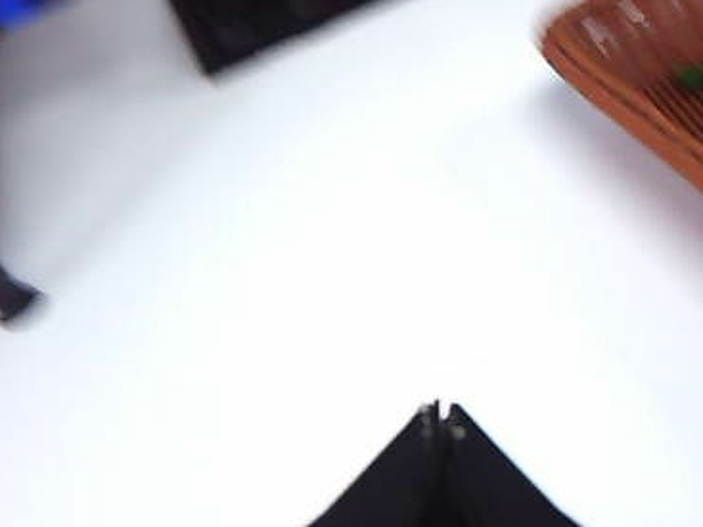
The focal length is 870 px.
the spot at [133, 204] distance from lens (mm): 536
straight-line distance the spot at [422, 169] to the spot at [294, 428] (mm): 163
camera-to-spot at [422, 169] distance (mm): 475
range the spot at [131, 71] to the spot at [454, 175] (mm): 288
